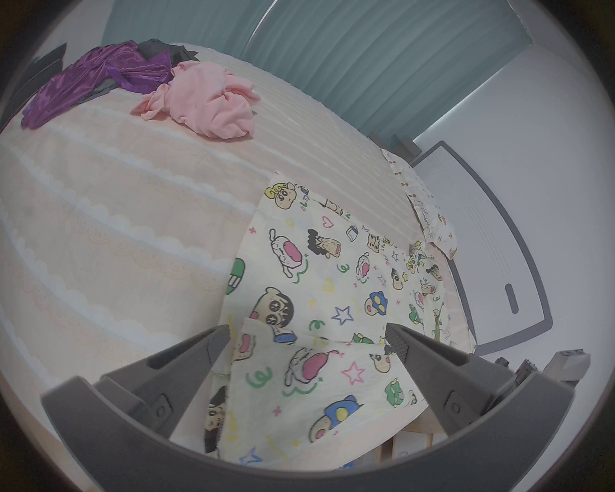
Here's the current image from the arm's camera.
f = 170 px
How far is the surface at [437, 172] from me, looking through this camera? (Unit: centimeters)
~98 centimeters

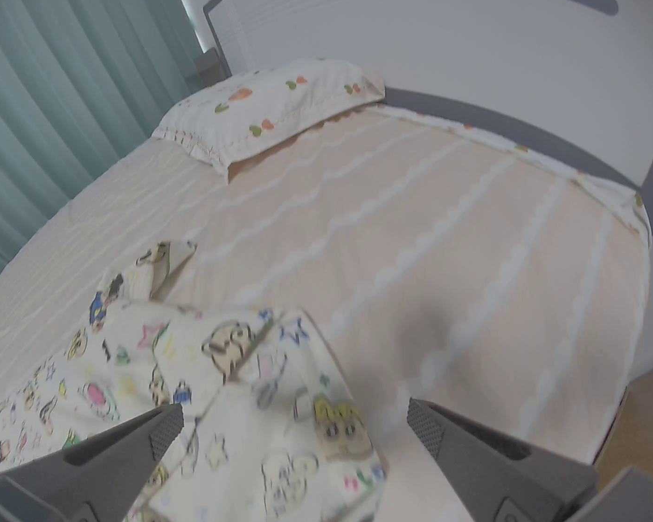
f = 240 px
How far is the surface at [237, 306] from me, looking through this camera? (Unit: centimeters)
~20 centimeters

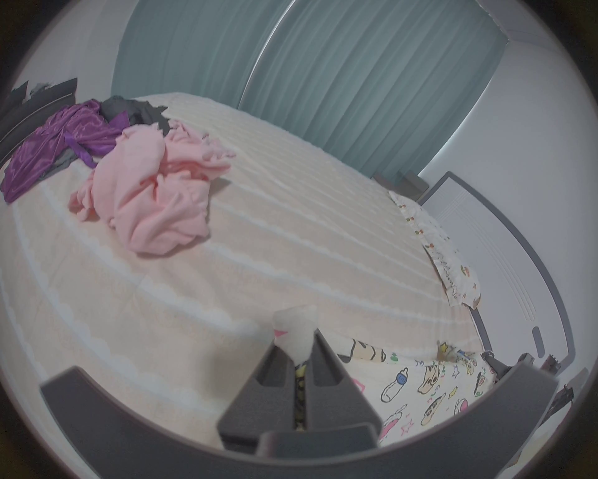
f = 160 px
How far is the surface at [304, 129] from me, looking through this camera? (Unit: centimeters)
~110 centimeters

